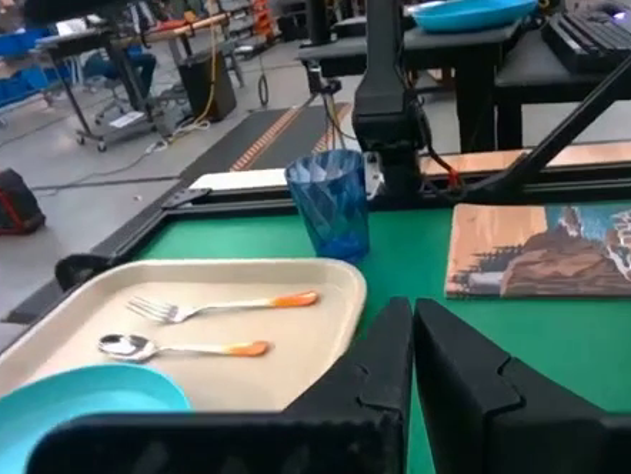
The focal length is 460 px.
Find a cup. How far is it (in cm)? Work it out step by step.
Position in the image: (330, 204)
Opposite edges: (299, 210), (367, 203)
Span in the image = sqrt((367 - 299)**2 + (210 - 203)**2) = 68 px
True span ~ 7.6 cm
Distance = focal length * true span / span in the image = 460 * 7.6 / 68 = 51.4 cm
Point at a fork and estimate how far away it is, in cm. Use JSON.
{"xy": [219, 309], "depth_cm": 50.2}
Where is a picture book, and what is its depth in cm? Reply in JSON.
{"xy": [567, 251], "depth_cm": 47.7}
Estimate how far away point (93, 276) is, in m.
0.60
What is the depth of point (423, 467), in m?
0.32
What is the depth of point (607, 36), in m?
0.87
